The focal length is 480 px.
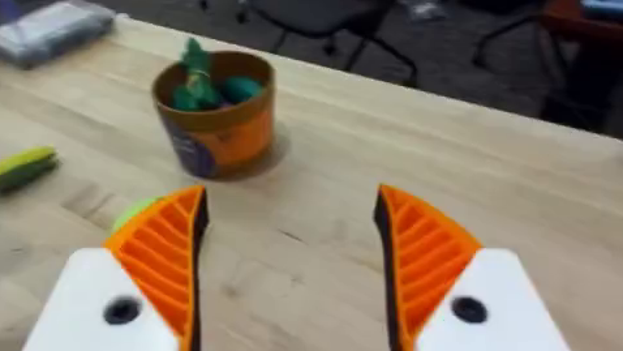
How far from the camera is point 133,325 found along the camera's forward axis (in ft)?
0.350

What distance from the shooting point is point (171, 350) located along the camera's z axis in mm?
102

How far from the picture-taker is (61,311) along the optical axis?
0.361ft

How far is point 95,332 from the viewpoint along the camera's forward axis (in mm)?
105

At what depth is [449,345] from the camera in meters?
0.105
